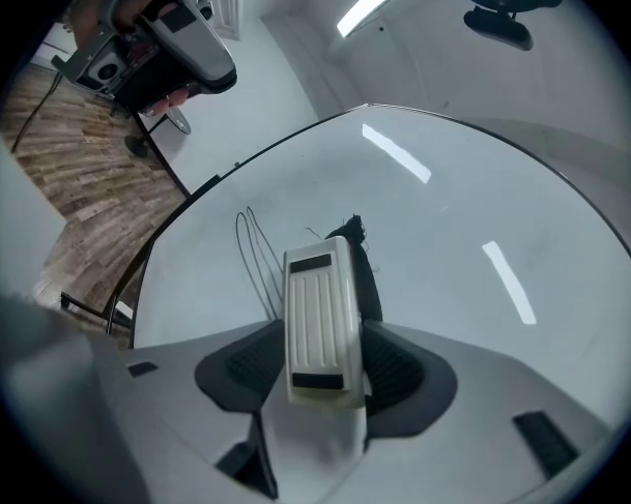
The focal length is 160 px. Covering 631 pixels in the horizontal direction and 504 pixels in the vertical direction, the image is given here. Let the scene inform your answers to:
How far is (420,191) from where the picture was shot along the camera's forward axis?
151mm

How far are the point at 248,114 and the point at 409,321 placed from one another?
2806 mm

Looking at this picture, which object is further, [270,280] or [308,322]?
[270,280]

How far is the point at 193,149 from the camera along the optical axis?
1.697 meters

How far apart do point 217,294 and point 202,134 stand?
2.708m

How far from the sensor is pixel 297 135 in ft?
1.305

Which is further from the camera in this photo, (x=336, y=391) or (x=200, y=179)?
(x=200, y=179)

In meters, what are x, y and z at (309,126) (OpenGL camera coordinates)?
(-0.022, 0.384, -0.404)

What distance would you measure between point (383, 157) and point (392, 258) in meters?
0.174

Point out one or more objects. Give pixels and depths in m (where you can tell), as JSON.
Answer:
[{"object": "eraser", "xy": [319, 305], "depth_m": 0.096}, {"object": "dark scribble", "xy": [351, 233]}]

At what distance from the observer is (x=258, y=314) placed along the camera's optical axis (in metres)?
0.142

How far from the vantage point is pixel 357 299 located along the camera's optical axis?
96 mm

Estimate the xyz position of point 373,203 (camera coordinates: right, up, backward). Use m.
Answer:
(0.065, 0.055, -0.165)

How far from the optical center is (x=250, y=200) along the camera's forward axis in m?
0.263

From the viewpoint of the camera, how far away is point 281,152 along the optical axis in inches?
13.70

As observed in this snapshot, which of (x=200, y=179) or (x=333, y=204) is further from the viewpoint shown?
(x=200, y=179)

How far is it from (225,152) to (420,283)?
8.908 ft

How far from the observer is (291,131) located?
206.7 cm
